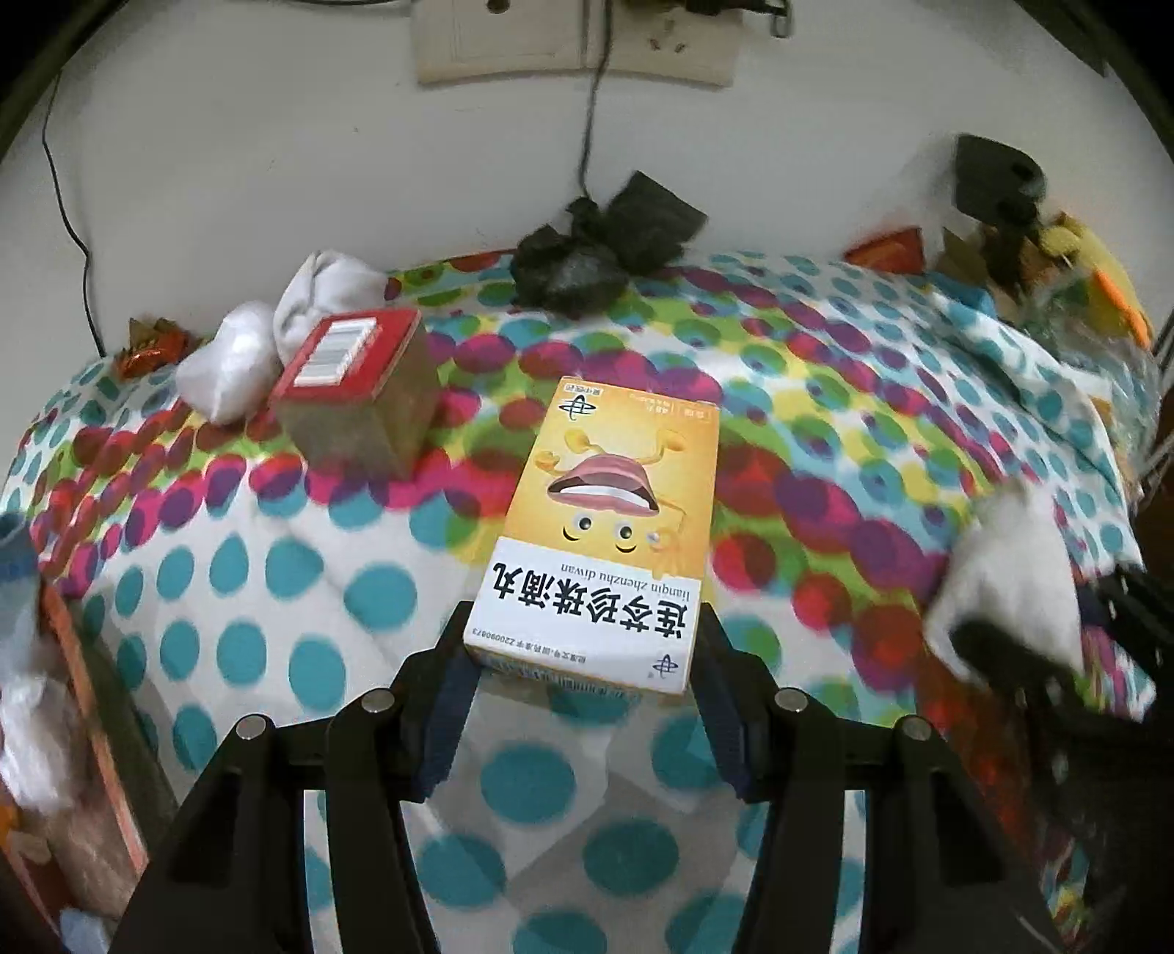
For a 7 centimeters opening, is the yellow medicine box narrow enough? Write 1 for yes and 0 for no.
Answer: 1
Which is the far one, the yellow medicine box or the black plastic bag? Use a full sentence.
Answer: As for the yellow medicine box and the black plastic bag, the farther away is the black plastic bag.
At what distance from the camera does the dotted tablecloth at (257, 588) appear? A rough figure will do. Use a full sentence.
Answer: The camera sees the dotted tablecloth at a depth of 13 centimeters.
How far is the yellow medicine box at (610, 529) away from the dotted tablecloth? A rough figure will do. Use a full sentence.
Answer: Taking depth into account, the yellow medicine box and the dotted tablecloth are 12 centimeters apart.
